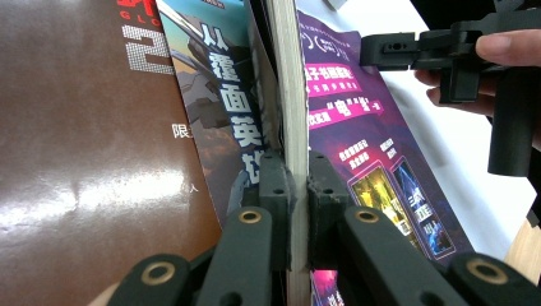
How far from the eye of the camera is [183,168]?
0.334 feet

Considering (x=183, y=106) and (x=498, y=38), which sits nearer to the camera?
(x=183, y=106)

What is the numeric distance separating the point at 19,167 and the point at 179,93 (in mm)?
59

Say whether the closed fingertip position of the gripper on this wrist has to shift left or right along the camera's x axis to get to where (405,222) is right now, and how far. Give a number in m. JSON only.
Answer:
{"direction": "right", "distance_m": 0.076}

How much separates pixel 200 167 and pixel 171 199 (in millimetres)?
17

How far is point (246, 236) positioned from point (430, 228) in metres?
0.181

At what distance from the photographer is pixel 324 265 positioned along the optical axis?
0.075 m

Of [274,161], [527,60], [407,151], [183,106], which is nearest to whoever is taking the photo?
[274,161]

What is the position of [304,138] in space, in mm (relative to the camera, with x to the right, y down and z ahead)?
(10, -4, 83)

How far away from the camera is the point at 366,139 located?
7.55 inches

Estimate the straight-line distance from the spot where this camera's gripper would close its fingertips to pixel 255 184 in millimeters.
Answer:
17

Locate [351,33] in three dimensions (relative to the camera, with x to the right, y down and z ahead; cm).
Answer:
(7.6, -11.2, 25.8)

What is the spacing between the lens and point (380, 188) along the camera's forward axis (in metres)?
0.176

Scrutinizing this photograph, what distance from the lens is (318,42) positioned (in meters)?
0.201

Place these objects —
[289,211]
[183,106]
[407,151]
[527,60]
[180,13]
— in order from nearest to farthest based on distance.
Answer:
[289,211] → [183,106] → [180,13] → [527,60] → [407,151]

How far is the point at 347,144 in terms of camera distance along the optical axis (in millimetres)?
174

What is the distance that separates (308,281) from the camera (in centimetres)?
7.9

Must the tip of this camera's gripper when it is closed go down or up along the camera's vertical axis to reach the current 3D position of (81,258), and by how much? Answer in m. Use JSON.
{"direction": "down", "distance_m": 0.021}

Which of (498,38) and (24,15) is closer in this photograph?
(24,15)

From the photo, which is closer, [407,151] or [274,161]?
[274,161]

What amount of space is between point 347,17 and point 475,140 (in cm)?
25.0

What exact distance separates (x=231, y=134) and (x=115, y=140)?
0.153ft

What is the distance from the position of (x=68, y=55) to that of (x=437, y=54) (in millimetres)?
225

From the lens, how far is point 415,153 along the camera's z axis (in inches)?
9.11

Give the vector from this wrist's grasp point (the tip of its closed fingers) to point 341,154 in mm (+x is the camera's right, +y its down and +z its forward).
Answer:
(33, -7, 52)

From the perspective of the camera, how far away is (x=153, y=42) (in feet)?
0.391

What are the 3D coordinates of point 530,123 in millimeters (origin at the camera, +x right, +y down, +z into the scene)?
(189, -22, 199)
